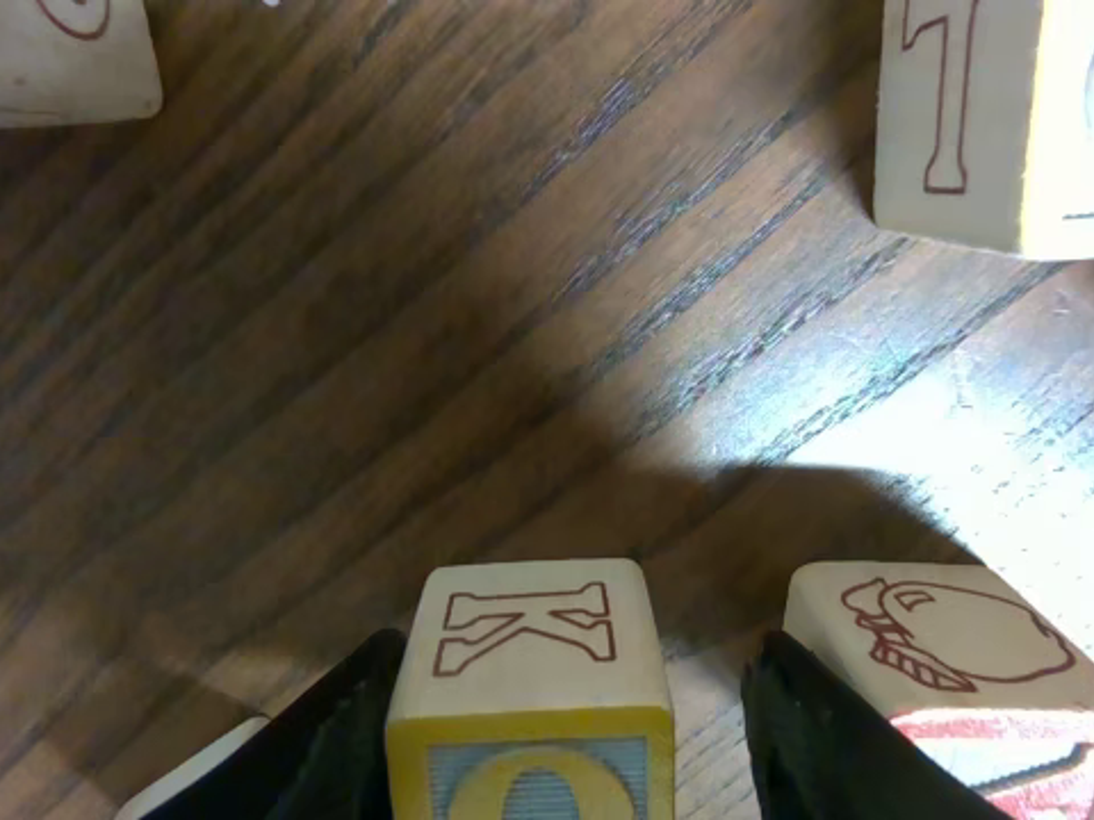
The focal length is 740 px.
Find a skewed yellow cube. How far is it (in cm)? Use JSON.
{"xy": [532, 736], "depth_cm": 7.2}
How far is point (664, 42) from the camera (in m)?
0.083
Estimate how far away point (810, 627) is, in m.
0.093
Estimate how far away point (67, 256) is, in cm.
8.7
